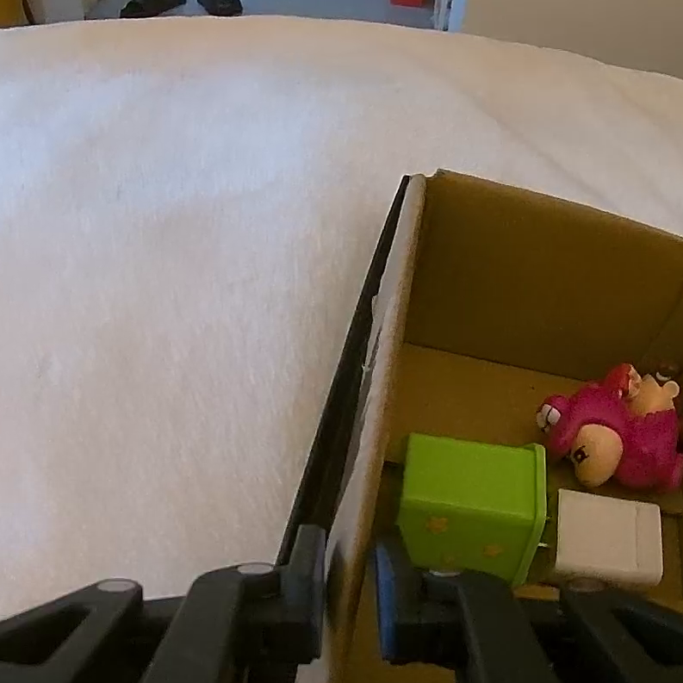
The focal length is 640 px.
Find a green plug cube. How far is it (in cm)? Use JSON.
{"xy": [470, 499], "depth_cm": 20.3}
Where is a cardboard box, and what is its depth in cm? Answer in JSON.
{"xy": [509, 297], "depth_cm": 26.7}
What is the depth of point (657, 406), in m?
0.255
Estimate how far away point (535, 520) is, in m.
0.200
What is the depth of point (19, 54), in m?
0.562
